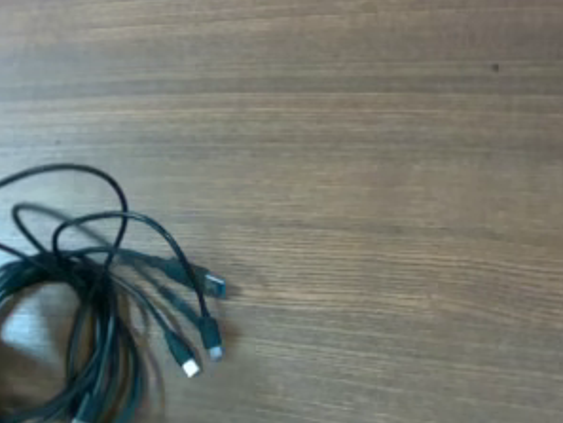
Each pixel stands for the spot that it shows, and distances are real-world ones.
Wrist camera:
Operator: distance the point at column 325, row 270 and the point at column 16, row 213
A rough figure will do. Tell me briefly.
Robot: 220 mm
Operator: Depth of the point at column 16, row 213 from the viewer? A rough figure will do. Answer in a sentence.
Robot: The point at column 16, row 213 sits about 419 mm away.
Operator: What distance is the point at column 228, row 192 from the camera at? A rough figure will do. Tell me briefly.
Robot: Somewhere near 397 mm.
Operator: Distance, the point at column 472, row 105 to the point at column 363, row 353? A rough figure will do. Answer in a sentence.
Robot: It's about 173 mm.
